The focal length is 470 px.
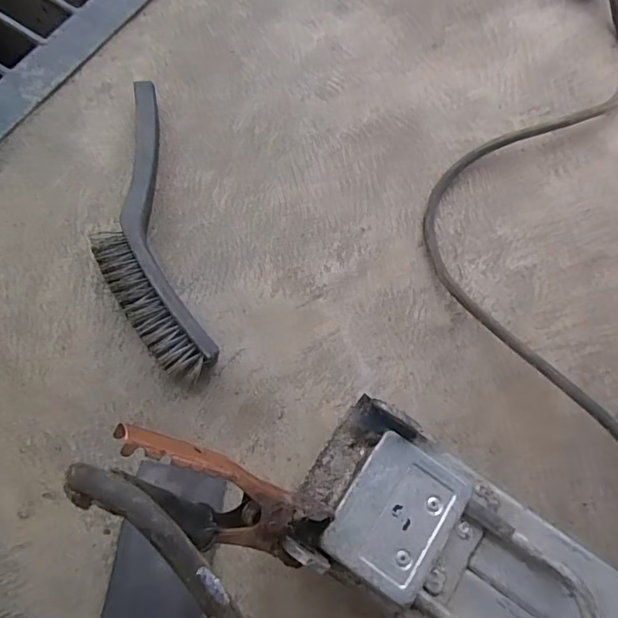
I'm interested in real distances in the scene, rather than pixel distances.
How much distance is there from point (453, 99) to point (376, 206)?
0.15 meters

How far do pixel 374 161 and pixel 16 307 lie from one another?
1.151 ft

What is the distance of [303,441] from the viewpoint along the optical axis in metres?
0.38

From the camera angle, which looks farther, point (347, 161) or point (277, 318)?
point (347, 161)

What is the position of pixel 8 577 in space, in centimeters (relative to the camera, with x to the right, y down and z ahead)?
(-22.1, 19.7, 34.6)

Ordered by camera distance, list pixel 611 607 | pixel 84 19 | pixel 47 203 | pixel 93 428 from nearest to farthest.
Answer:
pixel 611 607
pixel 93 428
pixel 47 203
pixel 84 19

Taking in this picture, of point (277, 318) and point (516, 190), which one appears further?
point (516, 190)

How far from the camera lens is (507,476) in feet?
1.24

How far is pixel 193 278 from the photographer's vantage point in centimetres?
41.8

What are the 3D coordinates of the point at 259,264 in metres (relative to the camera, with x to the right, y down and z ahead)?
(-0.044, -0.040, 0.424)

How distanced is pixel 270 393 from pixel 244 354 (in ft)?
0.13

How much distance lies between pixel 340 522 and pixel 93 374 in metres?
0.24

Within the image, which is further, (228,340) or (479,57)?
(479,57)

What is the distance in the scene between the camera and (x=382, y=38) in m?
0.50

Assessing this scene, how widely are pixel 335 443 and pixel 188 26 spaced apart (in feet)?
1.50

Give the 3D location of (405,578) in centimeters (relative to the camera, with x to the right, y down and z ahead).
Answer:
(5.5, 15.2, 26.6)

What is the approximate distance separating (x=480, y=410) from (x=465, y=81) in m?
0.33

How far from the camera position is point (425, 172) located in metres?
0.46

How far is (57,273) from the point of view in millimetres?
418

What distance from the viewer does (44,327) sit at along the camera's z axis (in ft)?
1.32

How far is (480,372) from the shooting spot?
400mm

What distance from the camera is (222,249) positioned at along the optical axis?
42.8 centimetres

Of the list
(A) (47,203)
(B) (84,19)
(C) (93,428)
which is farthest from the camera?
(B) (84,19)
